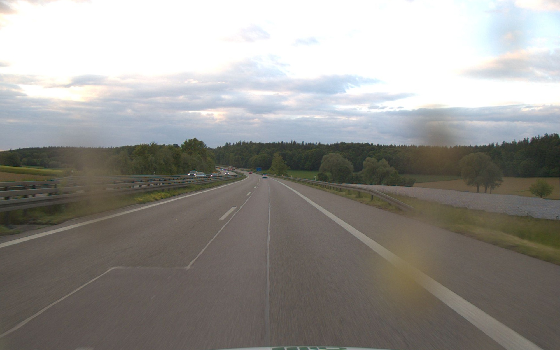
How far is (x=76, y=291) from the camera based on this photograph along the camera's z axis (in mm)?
5969

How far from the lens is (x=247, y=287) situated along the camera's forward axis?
6356 millimetres

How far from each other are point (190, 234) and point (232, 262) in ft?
12.8

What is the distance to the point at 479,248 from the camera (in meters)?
9.92

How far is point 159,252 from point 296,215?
858cm

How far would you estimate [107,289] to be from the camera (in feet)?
20.3

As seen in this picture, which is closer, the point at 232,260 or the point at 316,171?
the point at 232,260

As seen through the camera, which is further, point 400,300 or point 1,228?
point 1,228

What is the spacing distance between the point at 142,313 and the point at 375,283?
3194 millimetres

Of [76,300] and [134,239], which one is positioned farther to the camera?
[134,239]

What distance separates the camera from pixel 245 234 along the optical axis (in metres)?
11.8

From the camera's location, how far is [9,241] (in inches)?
402

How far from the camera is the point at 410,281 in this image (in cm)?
680

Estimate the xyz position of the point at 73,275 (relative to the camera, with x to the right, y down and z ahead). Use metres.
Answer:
(-3.13, 1.46, 7.00)

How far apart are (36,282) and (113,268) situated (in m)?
1.19

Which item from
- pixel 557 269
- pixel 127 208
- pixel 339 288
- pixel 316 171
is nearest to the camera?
pixel 339 288

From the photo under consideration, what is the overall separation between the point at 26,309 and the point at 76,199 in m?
13.3

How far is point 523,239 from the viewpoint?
11097 millimetres

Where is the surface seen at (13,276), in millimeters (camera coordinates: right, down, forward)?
(-4013, 1463, 6963)

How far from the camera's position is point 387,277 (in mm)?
7074

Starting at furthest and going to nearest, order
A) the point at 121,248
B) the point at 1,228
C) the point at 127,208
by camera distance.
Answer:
the point at 127,208, the point at 1,228, the point at 121,248

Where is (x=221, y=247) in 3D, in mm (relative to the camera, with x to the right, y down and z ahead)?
(-1303, 1473, 9671)

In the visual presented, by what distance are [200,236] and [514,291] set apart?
7245 mm
